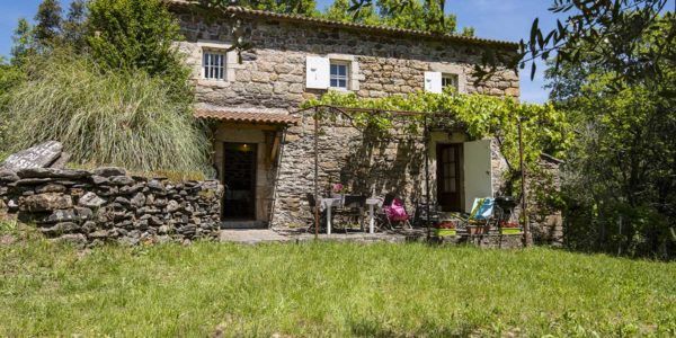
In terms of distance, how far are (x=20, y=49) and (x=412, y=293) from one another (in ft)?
63.8

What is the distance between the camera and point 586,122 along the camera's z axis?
13719mm

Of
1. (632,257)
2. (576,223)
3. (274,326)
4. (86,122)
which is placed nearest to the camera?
(274,326)

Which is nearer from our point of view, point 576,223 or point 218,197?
point 218,197

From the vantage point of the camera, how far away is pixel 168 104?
7.67m

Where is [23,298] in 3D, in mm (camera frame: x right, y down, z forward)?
(-2559, 1048, 3859)

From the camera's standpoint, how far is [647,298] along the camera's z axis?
4.61 meters

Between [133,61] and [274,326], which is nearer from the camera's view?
[274,326]

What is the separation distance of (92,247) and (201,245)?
4.27 ft

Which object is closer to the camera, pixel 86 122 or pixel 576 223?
pixel 86 122

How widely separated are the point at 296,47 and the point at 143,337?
838cm

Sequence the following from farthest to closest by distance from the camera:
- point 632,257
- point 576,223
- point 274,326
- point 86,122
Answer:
point 576,223 > point 632,257 > point 86,122 > point 274,326

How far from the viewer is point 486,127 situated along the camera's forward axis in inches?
402

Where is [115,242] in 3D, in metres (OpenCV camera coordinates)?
(-2.73, 0.90, 5.82)

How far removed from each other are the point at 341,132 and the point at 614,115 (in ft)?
23.7

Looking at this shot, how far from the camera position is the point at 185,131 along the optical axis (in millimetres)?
7352

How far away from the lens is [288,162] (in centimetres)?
1000

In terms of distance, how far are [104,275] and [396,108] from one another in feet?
23.1

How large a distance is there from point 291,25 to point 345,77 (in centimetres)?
166

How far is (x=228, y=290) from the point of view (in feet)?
13.6

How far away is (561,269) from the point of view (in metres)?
5.95

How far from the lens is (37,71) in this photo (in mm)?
7355

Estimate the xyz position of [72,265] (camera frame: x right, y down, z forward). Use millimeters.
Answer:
(-2688, 976, 4812)
